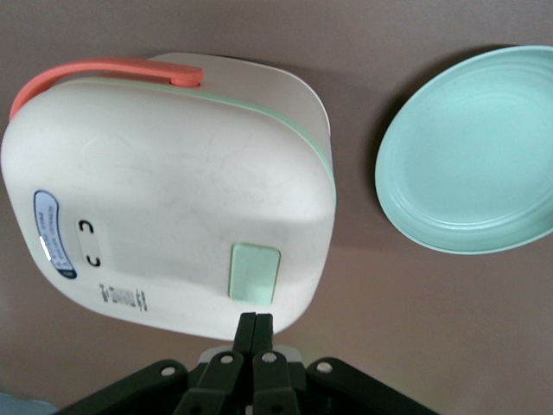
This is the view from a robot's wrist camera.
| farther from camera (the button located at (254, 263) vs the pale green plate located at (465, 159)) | the pale green plate |
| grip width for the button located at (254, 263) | 1.0 inches |
